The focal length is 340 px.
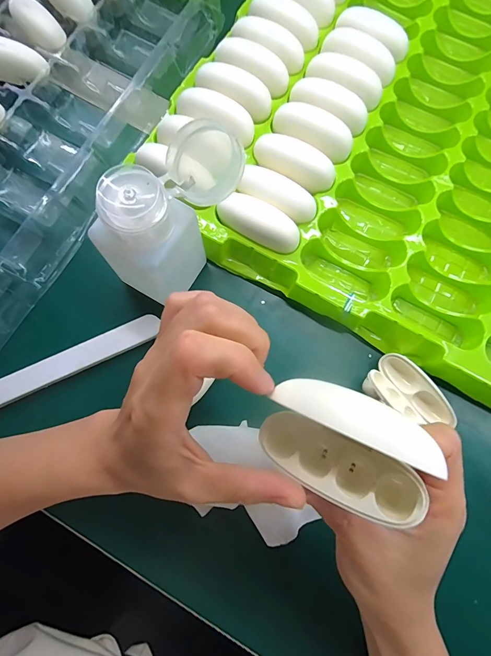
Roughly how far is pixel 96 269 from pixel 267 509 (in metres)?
0.235

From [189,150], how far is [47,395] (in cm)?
20.8

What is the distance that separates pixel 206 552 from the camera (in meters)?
0.421

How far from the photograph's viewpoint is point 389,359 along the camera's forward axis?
0.260 metres

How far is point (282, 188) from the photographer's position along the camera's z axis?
265 mm

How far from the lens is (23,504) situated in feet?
0.636

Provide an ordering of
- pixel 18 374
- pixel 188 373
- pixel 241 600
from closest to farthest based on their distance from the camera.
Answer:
pixel 188 373, pixel 18 374, pixel 241 600

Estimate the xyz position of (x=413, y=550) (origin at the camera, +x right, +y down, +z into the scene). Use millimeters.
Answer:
(76, 100, 154)

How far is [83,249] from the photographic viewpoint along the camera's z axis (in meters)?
0.279

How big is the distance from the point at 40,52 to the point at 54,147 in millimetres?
72

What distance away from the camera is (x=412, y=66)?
0.319 m

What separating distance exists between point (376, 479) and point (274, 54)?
12.96 inches

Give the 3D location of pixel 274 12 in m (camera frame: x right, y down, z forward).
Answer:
(0.025, -0.275, 0.297)

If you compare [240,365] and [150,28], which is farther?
[150,28]

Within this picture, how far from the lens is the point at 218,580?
410mm

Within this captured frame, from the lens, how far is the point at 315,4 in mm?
309

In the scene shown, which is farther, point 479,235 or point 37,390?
point 479,235

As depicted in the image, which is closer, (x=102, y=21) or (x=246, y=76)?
(x=246, y=76)

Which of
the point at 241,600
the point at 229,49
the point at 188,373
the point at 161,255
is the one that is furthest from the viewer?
the point at 241,600

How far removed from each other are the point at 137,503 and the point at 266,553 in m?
0.171

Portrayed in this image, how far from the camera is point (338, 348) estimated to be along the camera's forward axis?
27.6 cm

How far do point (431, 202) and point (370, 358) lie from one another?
0.444 ft

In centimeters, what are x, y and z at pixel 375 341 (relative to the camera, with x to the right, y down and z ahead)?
(10.3, 1.1, 26.9)
